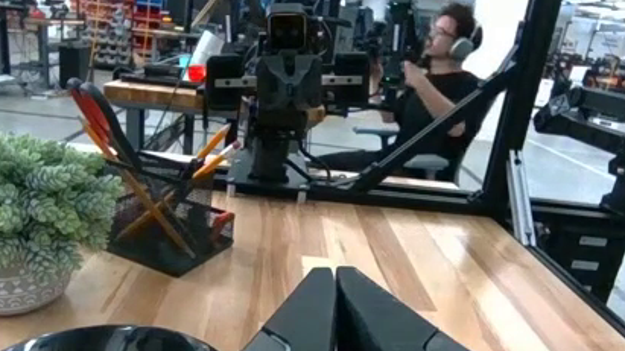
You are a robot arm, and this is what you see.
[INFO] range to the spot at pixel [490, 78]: 74 centimetres
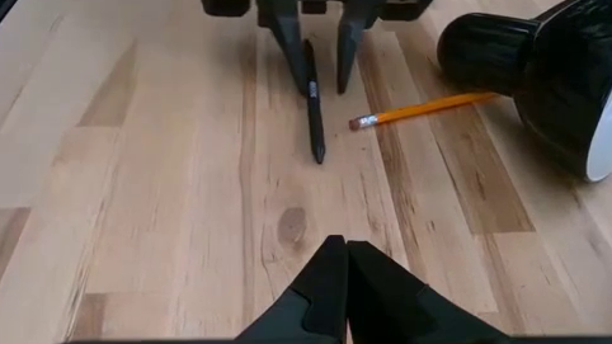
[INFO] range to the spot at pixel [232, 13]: 33 centimetres
